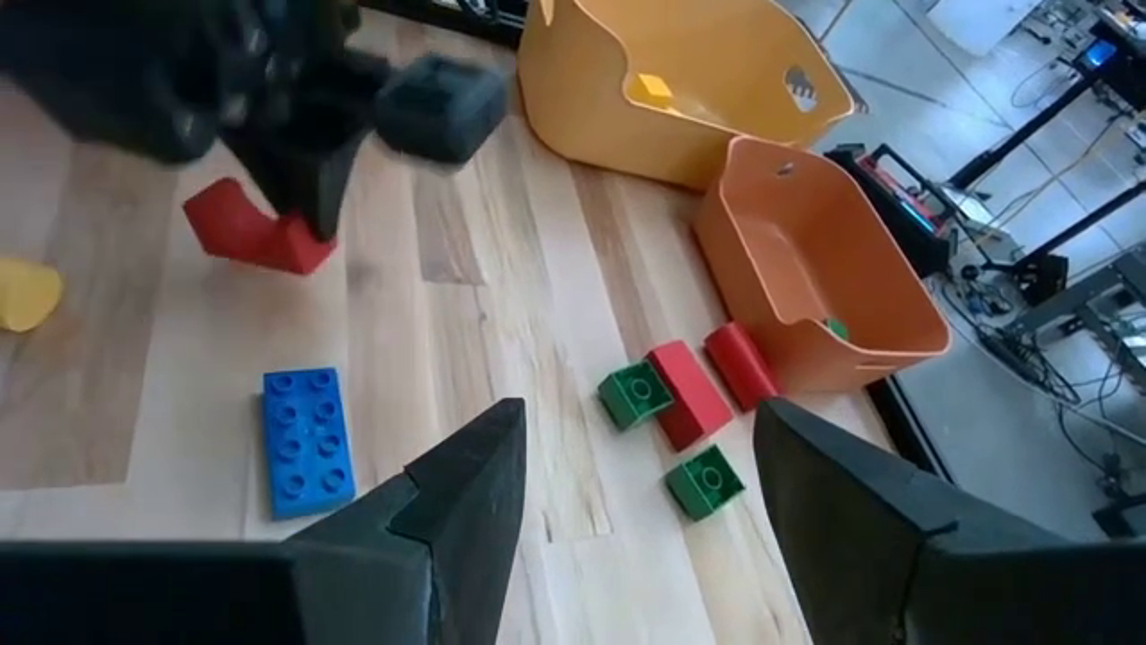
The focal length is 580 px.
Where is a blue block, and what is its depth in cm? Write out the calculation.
Position in the image: (305, 421)
Endpoints: (265, 447), (346, 438)
Size in the image = sqrt((346 - 265)^2 + (447 - 438)^2) = 81 px
Physical size: about 3.3 cm
Depth = focal length * physical size / size in the image = 580 * 3.3 / 81 = 23.6 cm
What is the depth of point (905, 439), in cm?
45.5
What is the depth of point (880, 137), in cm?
314.2
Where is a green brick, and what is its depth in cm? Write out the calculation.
Position in the image: (702, 481)
Endpoints: (677, 501), (729, 466)
Size in the image = sqrt((729 - 677)^2 + (501 - 466)^2) = 63 px
Physical size: about 3.8 cm
Depth = focal length * physical size / size in the image = 580 * 3.8 / 63 = 35.0 cm
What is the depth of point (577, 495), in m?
0.317
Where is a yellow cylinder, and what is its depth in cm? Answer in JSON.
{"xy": [29, 280], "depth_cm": 23.3}
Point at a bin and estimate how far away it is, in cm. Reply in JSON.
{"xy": [813, 275], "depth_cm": 52.9}
